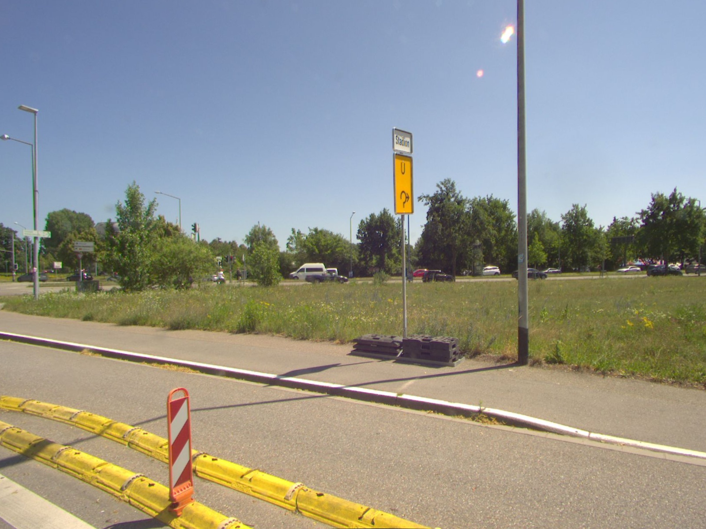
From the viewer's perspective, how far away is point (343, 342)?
27.1 feet

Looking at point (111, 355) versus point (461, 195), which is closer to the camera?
point (111, 355)

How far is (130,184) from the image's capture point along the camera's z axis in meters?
25.2

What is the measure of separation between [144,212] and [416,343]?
24.1 m

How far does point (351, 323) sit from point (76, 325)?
798 centimetres

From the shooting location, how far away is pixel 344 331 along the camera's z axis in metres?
8.71

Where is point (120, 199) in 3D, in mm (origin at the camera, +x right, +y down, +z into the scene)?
(-13010, -3472, 25194)

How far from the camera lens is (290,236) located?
7112 cm

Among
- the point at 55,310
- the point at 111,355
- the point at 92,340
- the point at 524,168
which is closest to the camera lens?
the point at 524,168

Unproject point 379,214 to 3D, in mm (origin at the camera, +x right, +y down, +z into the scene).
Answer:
(4270, -7667, 69657)

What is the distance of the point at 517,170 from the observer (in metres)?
6.28

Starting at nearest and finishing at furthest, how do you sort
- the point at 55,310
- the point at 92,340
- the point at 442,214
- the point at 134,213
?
the point at 92,340 → the point at 55,310 → the point at 134,213 → the point at 442,214

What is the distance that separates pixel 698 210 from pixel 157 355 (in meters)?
61.4

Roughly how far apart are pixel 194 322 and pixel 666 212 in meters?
58.6

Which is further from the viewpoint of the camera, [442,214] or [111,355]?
[442,214]

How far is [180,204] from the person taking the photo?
171 feet

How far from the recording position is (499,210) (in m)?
71.2

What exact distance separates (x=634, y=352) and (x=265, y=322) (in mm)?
7426

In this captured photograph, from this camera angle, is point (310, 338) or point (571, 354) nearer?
point (571, 354)

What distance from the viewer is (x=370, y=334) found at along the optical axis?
7456mm

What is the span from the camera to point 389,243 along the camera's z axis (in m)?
68.9

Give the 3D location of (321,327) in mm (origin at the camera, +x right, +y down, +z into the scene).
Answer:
(-645, 1259, 8979)

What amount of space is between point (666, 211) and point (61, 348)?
61.3 metres
